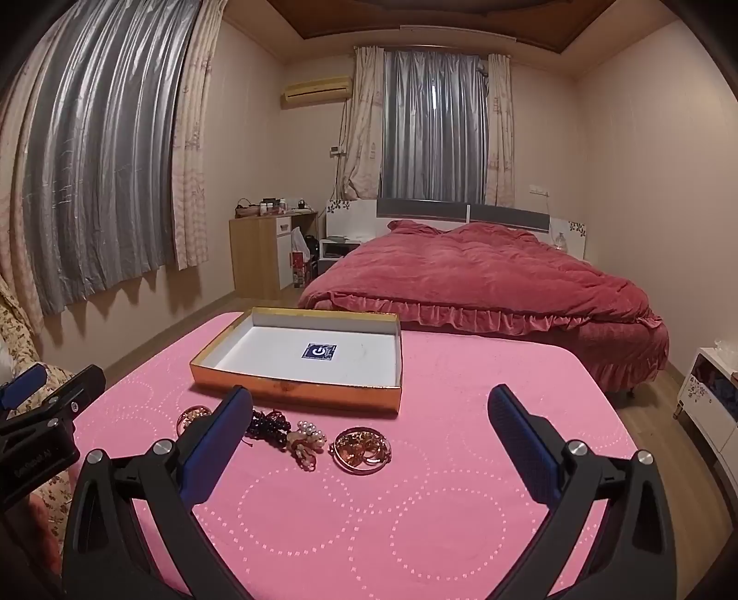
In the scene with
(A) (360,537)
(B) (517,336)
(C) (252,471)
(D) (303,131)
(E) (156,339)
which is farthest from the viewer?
(D) (303,131)

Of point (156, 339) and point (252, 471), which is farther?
point (156, 339)

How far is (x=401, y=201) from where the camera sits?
2215 millimetres

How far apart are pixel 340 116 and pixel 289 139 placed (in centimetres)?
54.3

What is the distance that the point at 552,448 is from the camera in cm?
6.2

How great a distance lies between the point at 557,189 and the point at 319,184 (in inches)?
86.69

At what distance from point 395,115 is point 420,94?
0.32m

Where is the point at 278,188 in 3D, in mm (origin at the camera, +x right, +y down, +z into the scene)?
(-864, -1184, 2487)

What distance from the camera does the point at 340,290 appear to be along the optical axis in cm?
79.2

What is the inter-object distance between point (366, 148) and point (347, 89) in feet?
2.15

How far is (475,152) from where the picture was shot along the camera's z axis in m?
2.04

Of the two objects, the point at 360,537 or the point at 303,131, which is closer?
the point at 360,537

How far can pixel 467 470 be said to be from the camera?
0.21 metres

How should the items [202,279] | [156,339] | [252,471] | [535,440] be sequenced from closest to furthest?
1. [535,440]
2. [252,471]
3. [156,339]
4. [202,279]

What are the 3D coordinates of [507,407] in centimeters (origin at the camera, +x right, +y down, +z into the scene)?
(5.0, 3.5, 8.9)

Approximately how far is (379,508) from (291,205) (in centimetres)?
258.5

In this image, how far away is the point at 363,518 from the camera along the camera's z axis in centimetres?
16.7

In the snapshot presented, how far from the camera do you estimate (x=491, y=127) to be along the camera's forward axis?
6.246ft

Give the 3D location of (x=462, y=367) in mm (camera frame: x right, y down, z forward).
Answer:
(129, 78, 366)

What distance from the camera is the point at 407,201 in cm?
220.4

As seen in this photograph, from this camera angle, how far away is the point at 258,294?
6.961 ft

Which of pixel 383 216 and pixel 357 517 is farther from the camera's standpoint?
pixel 383 216

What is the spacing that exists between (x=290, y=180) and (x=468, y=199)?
1.65 m
